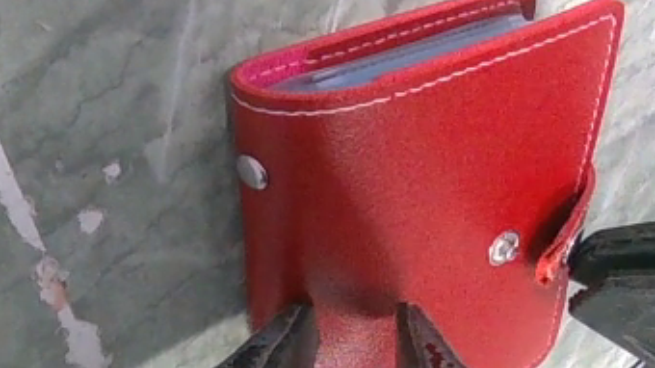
State the lateral offset of the red card holder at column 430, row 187 with respect to the gripper tips. Right 0.8 cm.
Say the depth of the red card holder. 13.9 cm.
